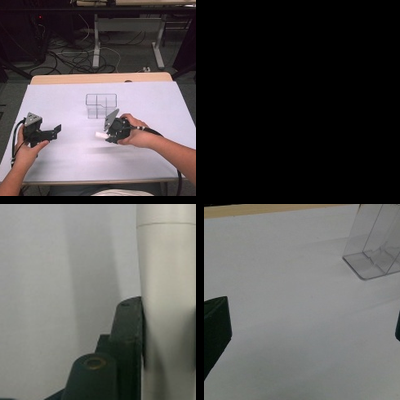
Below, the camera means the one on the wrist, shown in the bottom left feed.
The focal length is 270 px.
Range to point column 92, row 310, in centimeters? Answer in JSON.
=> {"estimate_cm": 16.3}
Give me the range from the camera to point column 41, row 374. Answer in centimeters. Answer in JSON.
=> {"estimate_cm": 15.8}
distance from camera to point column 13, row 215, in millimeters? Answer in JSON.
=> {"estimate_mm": 177}
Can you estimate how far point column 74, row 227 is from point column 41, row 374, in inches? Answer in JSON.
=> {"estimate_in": 3.5}
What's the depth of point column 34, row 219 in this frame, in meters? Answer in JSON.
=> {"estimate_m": 0.176}
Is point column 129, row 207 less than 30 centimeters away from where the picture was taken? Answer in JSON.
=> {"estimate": true}
